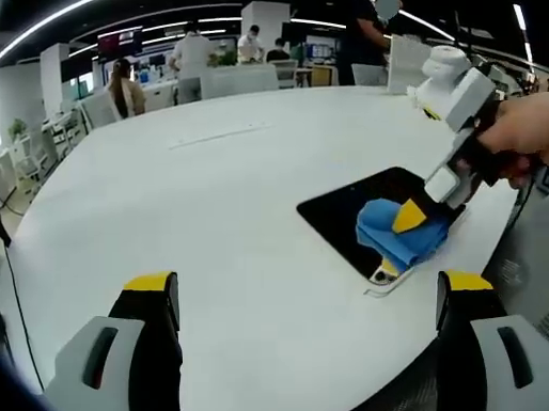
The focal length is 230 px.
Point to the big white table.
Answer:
[188,218]

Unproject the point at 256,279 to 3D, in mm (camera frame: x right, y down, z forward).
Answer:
(-20, 77, 227)

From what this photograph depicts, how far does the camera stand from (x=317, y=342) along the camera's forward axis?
166 mm

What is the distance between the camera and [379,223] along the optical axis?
0.237 meters

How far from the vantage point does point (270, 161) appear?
0.445 m

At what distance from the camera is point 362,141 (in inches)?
20.20

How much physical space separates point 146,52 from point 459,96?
7388 millimetres

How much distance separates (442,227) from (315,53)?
6605mm

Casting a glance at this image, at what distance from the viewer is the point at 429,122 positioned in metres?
0.673

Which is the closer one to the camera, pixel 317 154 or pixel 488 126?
pixel 488 126

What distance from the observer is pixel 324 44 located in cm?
501.9

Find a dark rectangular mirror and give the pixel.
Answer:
[354, 209]

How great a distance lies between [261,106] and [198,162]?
0.525 meters

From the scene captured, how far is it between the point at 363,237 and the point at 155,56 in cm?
724.7

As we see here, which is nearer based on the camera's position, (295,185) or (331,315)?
(331,315)

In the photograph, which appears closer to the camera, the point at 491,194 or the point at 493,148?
the point at 493,148

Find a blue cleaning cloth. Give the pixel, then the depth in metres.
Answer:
[389, 234], 0.229 metres

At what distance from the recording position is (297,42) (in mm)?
3836

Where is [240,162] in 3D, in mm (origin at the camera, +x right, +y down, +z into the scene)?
(-69, -85, 449)

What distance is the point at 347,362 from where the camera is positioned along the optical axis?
0.147 m
